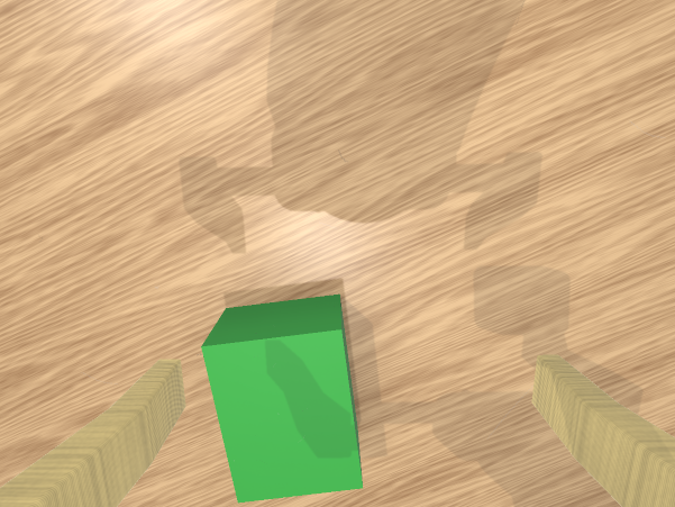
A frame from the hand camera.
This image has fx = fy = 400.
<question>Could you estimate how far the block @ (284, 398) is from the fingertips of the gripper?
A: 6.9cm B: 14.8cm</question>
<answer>A</answer>
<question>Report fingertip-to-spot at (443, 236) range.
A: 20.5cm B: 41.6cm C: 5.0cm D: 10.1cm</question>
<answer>D</answer>
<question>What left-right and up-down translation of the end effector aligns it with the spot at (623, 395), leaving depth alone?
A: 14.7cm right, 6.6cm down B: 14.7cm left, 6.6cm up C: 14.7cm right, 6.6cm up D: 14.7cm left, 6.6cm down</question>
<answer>A</answer>
